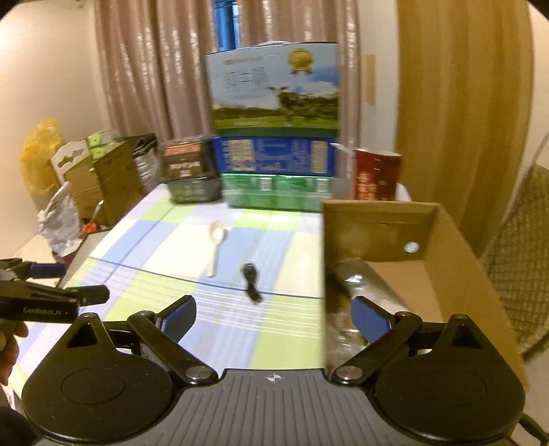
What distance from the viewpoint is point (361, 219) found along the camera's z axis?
408 millimetres

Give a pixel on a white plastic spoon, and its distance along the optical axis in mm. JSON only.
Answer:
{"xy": [216, 245], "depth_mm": 540}

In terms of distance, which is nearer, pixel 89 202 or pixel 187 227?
pixel 187 227

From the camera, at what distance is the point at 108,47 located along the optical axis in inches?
47.94

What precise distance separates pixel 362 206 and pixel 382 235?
2.74 inches

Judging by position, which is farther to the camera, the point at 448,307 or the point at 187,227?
the point at 187,227

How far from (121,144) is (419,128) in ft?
4.754

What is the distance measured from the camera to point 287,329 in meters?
0.370

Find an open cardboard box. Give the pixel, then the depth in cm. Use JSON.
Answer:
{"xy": [443, 247], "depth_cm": 35.8}

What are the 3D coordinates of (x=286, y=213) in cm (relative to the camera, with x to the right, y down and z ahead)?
(3.2, -5.7, 61.4)

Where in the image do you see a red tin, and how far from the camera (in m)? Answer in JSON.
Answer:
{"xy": [376, 175], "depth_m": 0.486}

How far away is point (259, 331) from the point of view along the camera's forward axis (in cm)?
36.9

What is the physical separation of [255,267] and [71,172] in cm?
121.7

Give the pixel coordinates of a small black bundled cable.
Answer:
(250,281)

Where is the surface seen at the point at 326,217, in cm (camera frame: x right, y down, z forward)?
(8.8, -3.3, 41.6)

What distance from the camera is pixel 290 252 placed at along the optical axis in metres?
0.506

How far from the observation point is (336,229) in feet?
1.404

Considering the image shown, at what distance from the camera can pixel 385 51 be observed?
1.999 feet

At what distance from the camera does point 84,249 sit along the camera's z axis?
0.879 m

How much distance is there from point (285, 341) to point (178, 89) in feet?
5.370

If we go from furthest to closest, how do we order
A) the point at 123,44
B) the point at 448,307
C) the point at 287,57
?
the point at 123,44, the point at 287,57, the point at 448,307
